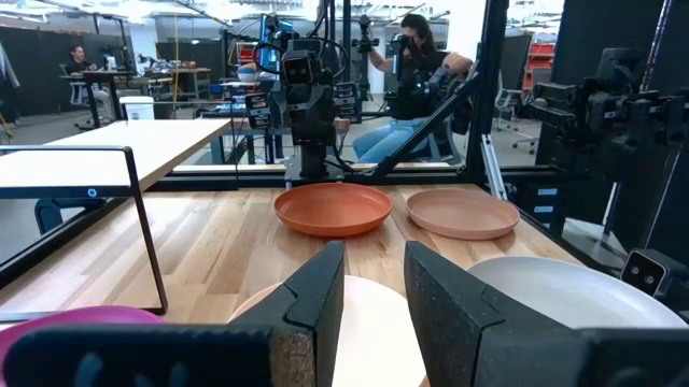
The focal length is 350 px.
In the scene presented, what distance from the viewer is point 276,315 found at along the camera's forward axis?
0.061m

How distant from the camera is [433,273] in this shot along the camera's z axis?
0.081m

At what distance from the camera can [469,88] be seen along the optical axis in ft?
2.398

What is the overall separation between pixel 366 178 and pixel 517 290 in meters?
0.426

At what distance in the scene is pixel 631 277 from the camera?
1.311 ft

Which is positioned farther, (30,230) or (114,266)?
(30,230)

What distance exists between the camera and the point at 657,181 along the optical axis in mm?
1911

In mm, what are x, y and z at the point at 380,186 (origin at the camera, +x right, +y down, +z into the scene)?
(75, -22, 770)

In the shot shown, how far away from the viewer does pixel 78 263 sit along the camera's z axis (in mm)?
455

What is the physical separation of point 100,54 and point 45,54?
2.063ft

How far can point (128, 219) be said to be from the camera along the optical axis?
590 mm

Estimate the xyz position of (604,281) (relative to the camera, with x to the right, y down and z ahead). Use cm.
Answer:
(28.2, 9.3, 37.8)

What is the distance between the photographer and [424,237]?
1.761 ft

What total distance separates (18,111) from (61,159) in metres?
5.603

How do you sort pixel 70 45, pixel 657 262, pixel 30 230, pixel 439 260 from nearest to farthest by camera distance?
pixel 439 260 → pixel 657 262 → pixel 30 230 → pixel 70 45

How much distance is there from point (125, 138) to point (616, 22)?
7.639 ft

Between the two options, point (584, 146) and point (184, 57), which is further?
point (184, 57)
